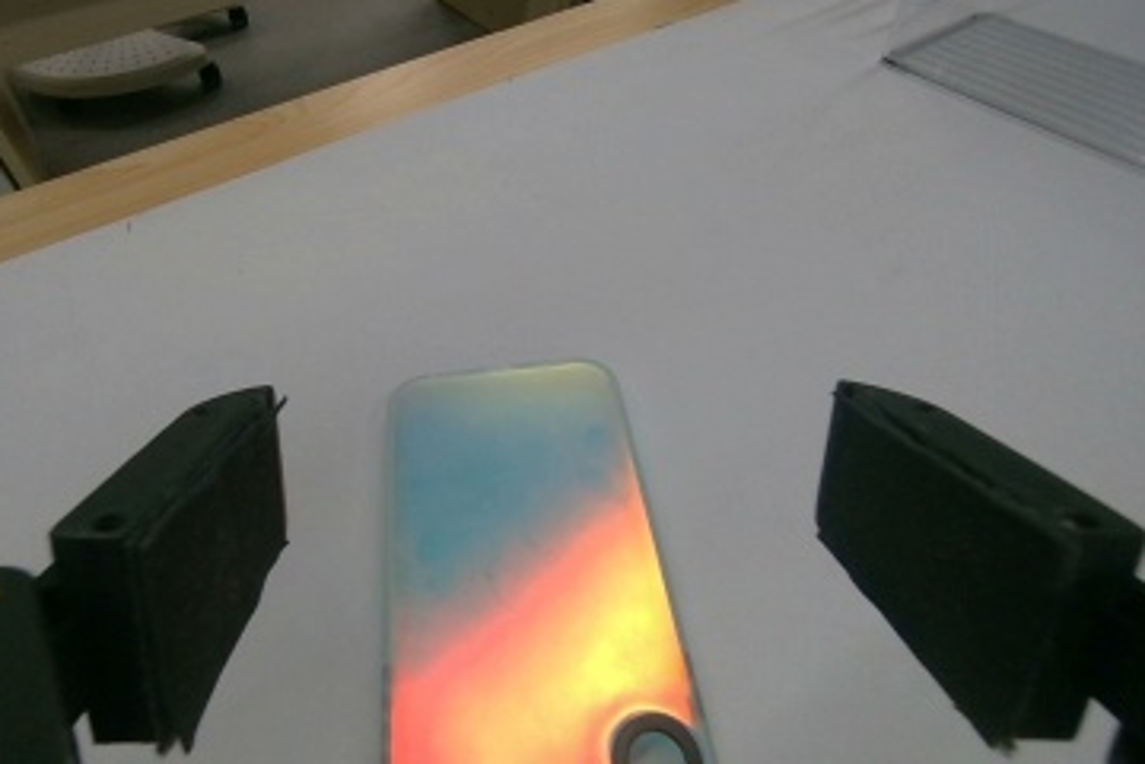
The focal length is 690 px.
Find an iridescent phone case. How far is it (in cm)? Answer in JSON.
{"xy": [539, 670], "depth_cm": 17.4}
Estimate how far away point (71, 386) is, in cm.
24.8
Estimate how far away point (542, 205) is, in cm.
30.4
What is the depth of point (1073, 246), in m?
0.267
